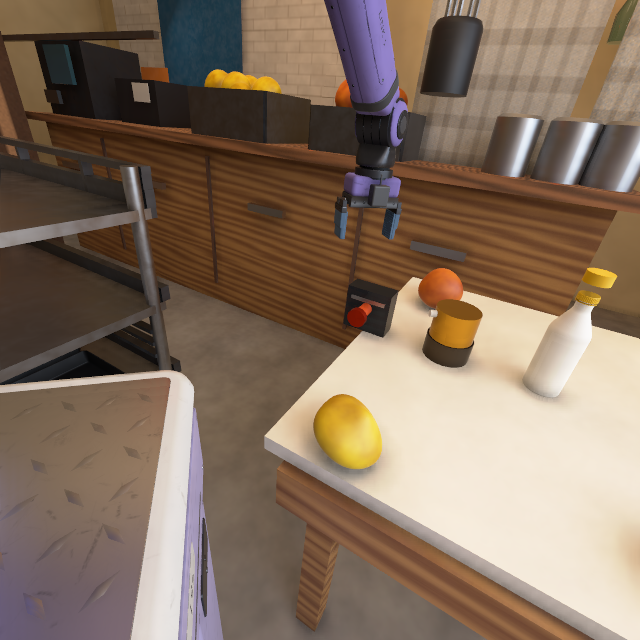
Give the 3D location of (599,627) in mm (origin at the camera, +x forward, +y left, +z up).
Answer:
(370, -306, -337)

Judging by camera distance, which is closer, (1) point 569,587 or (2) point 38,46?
(1) point 569,587

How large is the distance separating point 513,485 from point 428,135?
1.532 m

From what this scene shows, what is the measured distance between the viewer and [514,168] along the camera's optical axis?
4.133ft

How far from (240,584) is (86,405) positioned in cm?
98.4

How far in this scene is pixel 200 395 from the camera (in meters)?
1.604

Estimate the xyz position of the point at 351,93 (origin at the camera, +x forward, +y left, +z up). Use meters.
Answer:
(0.515, -0.048, 0.345)

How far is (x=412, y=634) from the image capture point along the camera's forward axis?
90.9cm

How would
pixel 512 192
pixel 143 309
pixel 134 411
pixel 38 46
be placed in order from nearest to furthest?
1. pixel 134 411
2. pixel 143 309
3. pixel 512 192
4. pixel 38 46

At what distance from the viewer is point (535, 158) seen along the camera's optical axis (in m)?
1.397

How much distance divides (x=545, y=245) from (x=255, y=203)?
142.4 cm

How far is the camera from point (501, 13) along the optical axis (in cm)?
127.5

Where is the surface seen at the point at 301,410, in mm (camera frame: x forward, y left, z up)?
(601, 33, -161)

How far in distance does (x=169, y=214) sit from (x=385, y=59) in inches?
86.94

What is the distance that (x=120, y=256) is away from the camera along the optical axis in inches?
111.95

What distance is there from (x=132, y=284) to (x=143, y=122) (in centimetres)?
169.2

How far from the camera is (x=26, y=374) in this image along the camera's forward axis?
1.142 m

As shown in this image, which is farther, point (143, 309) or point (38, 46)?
point (38, 46)

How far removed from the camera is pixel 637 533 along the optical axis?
1.506 feet

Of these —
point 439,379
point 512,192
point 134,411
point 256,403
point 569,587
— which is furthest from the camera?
point 256,403

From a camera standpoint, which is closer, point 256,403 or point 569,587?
point 569,587

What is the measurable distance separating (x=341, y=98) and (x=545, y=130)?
33.40 inches

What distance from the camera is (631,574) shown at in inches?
16.28
